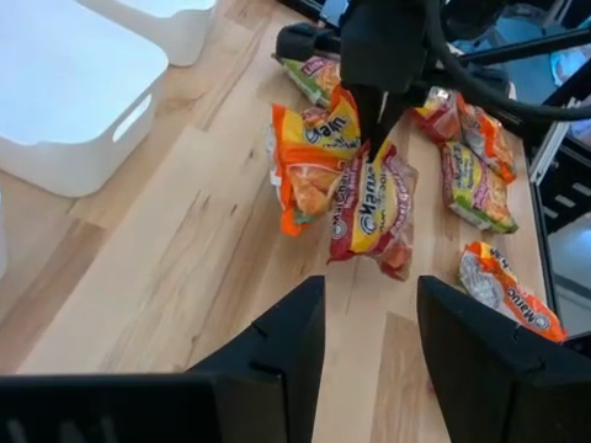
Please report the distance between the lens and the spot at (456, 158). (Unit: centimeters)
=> Approx. 54.4 cm
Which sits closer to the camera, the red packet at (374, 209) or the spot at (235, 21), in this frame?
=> The red packet at (374, 209)
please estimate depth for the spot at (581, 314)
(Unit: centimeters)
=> Approx. 188.8 cm
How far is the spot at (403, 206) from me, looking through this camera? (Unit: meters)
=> Approx. 0.364 m
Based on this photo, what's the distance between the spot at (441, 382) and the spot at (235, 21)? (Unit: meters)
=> Approx. 0.590 m
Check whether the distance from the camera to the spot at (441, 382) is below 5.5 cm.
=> No
